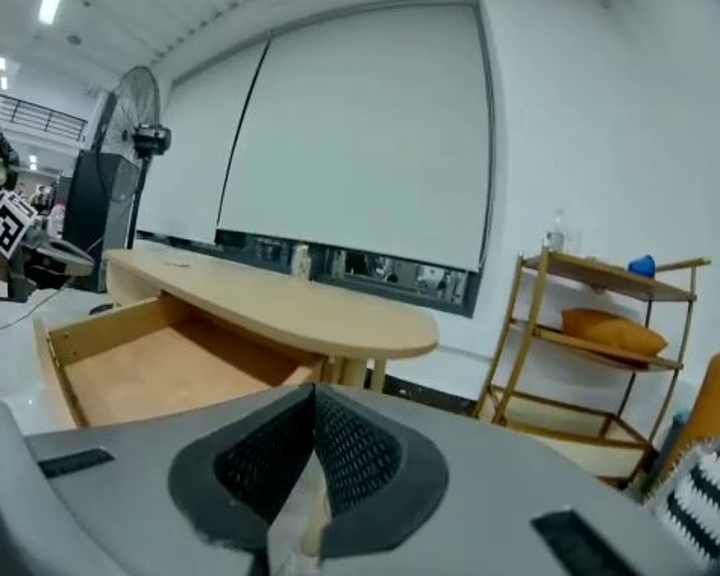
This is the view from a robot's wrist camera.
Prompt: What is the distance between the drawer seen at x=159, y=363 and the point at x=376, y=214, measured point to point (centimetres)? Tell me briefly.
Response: Close to 112.4 cm.

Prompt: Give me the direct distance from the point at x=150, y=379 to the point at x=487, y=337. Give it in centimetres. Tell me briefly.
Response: About 102.5 cm.

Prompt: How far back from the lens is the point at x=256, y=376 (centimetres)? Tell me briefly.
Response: 30.4 cm, roughly.

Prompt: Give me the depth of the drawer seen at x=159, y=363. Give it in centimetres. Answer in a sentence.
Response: It's about 26.0 cm away.

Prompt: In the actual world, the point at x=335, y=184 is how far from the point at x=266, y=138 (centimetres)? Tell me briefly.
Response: Roughly 70.3 cm.

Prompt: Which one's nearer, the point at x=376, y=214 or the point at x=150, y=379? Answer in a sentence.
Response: The point at x=150, y=379 is closer to the camera.

